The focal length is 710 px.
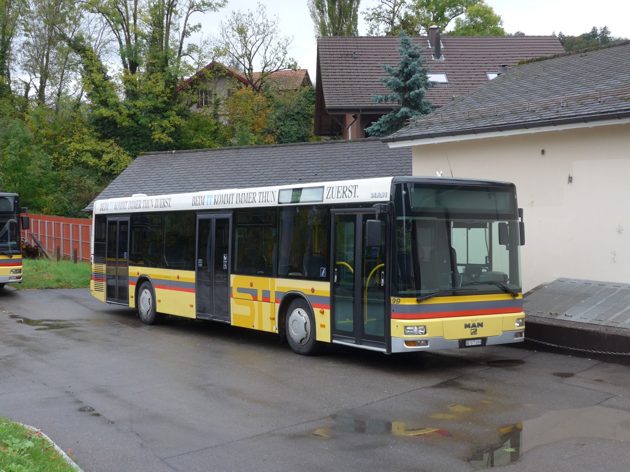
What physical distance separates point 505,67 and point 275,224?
14.4 meters

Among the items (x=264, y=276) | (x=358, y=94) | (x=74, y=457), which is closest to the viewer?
(x=74, y=457)

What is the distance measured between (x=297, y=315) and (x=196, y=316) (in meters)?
3.30

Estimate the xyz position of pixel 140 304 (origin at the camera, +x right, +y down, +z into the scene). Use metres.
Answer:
(-3.98, 1.58, 16.23)

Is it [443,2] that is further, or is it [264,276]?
[443,2]

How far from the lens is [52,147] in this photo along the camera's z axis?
50.0 meters

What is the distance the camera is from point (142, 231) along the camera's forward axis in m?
16.0

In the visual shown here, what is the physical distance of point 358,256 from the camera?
33.9 ft

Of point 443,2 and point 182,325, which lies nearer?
point 182,325

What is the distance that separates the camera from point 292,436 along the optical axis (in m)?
6.88

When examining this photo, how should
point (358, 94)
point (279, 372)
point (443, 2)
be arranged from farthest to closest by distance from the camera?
point (443, 2)
point (358, 94)
point (279, 372)

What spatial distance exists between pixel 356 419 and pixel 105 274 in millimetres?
11548

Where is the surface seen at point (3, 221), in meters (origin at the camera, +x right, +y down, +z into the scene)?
(-9.70, -0.47, 22.16)

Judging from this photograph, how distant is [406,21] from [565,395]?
171ft

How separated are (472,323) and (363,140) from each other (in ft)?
47.2

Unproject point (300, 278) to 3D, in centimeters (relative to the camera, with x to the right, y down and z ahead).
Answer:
(-24, 69, 1145)

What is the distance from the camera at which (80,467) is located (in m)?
5.90

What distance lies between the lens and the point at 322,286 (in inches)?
432

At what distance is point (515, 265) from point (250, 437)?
5275 mm

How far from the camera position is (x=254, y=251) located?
1261 centimetres

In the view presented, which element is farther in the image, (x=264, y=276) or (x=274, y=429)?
(x=264, y=276)

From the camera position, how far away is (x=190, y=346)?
12.7 m

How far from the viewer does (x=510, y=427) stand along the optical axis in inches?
279
